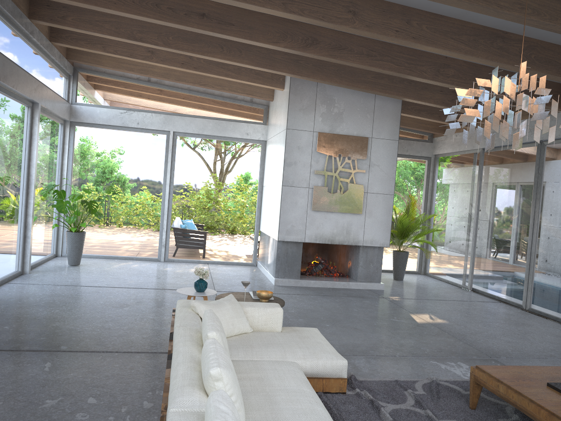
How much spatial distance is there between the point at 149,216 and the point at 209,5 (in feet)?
16.4

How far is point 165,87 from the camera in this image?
32.4ft

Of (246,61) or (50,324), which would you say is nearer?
(50,324)

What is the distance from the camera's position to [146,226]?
997 cm

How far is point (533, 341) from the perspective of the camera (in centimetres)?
597

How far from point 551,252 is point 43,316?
7.13 m

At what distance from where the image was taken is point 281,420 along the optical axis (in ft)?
8.69

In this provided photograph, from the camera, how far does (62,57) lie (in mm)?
8718

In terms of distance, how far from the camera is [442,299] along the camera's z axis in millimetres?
8237

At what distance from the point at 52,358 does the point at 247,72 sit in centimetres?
591

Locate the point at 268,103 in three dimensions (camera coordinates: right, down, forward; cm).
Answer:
(-25, -228, 1034)

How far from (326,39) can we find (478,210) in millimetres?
4823

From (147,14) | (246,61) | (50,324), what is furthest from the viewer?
(246,61)

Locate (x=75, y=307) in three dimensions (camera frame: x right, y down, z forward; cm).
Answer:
(-248, 117, 588)

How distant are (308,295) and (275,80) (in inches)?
151

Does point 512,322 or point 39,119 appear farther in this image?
point 39,119

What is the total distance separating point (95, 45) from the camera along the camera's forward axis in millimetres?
8061

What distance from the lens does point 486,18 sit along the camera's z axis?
17.8 feet

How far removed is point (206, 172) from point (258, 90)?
2009 millimetres

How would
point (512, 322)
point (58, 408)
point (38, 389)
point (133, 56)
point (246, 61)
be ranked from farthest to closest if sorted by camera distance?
point (133, 56) > point (246, 61) > point (512, 322) > point (38, 389) > point (58, 408)

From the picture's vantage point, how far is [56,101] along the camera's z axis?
8.54m

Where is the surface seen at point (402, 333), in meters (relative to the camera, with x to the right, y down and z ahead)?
(1.47, 1.48, 5.88)

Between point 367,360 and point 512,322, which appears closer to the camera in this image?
point 367,360
